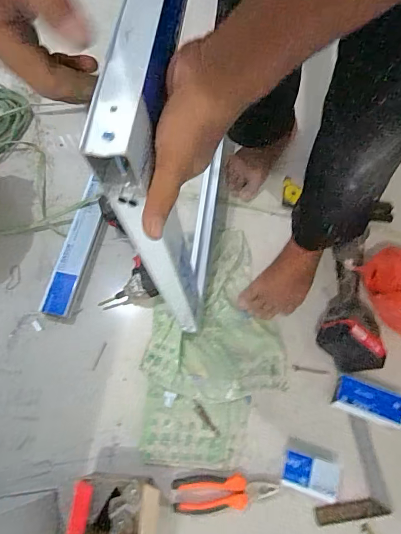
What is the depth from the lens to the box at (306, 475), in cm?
65.6
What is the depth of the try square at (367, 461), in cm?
67.2
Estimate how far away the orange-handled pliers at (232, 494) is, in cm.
66.2
